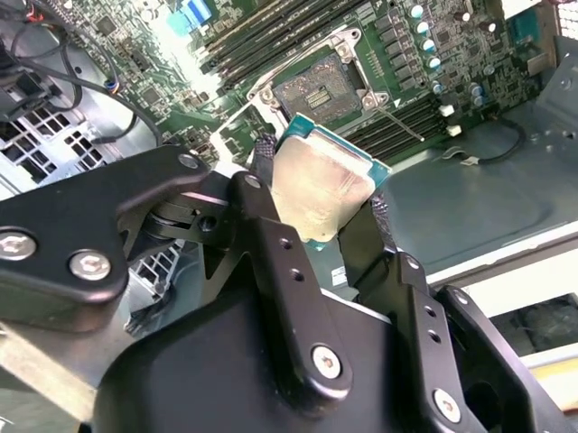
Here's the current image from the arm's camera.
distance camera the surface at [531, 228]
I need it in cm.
20.9 cm

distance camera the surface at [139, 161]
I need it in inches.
3.6 in

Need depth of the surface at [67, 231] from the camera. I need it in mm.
65 mm

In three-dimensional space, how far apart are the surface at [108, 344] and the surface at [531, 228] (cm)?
22.9 cm

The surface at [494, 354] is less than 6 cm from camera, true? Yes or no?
no

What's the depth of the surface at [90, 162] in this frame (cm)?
32.7 cm

